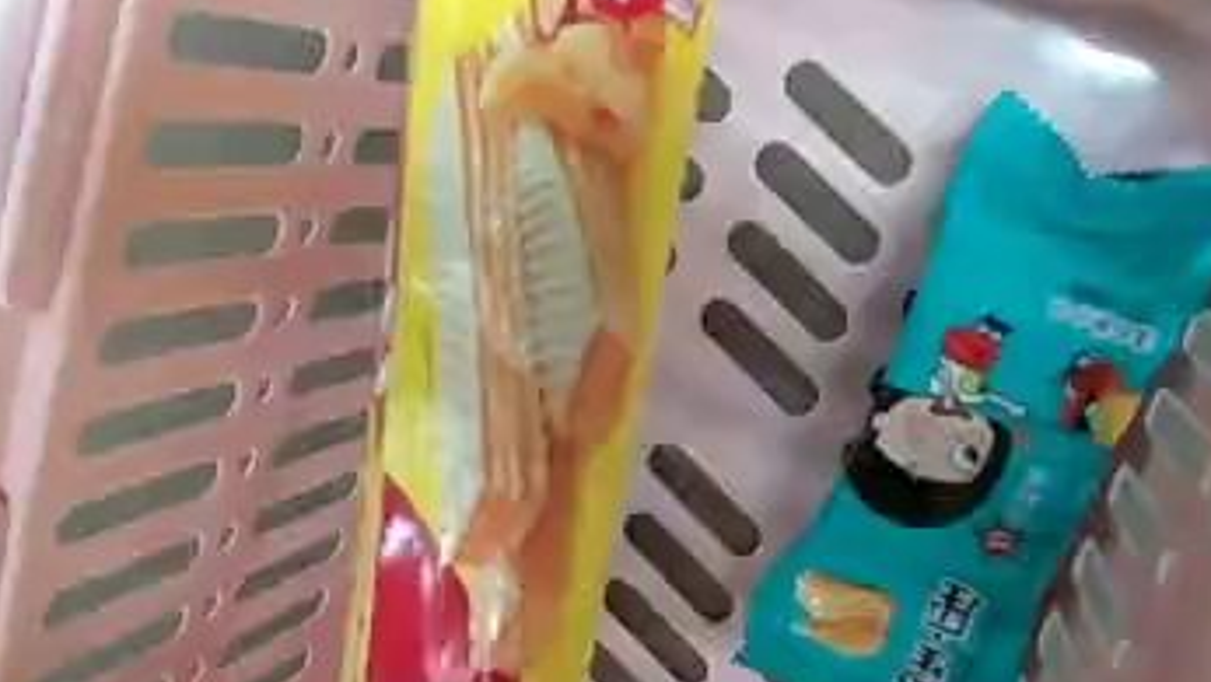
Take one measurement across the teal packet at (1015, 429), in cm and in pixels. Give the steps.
Physical span: about 4.5 cm
Endpoints: (885, 369), (1104, 471)
Span in the image = sqrt((1104 - 885)^2 + (471 - 369)^2) = 242 px
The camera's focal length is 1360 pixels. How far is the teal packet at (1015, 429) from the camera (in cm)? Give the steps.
Depth = focal length * physical span / span in the image = 1360 * 4.5 / 242 = 25.3 cm
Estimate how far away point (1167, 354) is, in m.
0.25
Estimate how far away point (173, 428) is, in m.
0.24
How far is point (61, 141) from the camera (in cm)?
19.0
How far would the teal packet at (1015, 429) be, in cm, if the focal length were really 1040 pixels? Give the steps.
Depth = focal length * physical span / span in the image = 1040 * 4.5 / 242 = 19.3 cm
